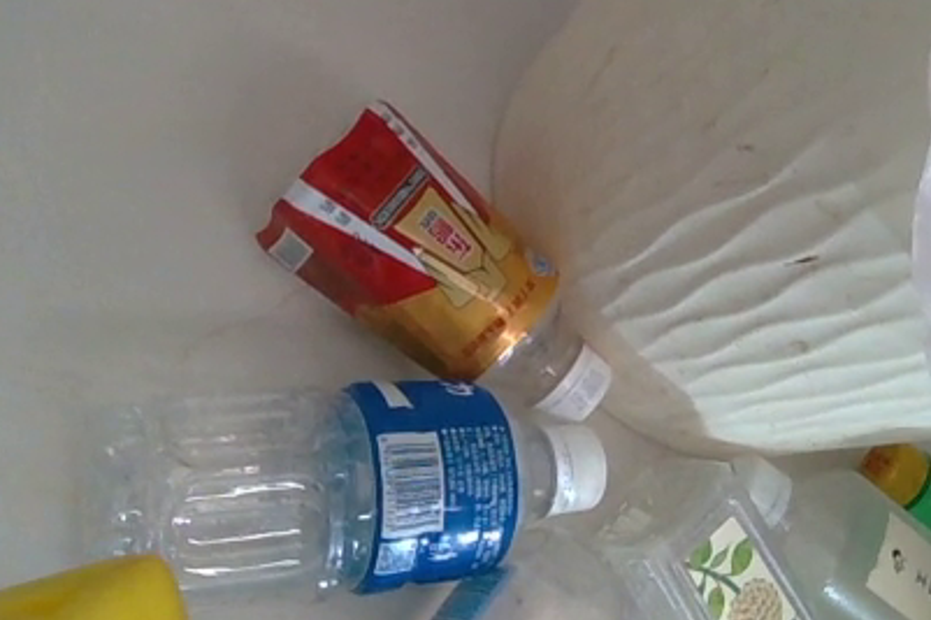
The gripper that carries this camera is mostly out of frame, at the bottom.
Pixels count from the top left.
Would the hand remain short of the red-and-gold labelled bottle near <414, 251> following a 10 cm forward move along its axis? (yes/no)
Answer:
yes
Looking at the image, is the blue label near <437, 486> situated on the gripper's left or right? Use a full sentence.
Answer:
Relative to my fingers, the blue label near <437, 486> is on my left.
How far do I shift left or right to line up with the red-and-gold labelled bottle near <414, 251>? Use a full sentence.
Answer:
I need to move sideways to line up with the red-and-gold labelled bottle near <414, 251>, and the move is 52 mm to the left.
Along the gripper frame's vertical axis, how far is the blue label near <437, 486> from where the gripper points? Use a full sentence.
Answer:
In the gripper's own frame, the vertical correction needed to align with the blue label near <437, 486> is 103 mm down.
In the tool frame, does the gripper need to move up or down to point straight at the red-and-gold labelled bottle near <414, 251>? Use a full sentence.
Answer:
To aim directly at the red-and-gold labelled bottle near <414, 251>, the end effector must shift, in its own frame, down.
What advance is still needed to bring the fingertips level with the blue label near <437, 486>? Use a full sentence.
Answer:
The fingertips would draw level with the blue label near <437, 486> after a forward move of 142 mm.
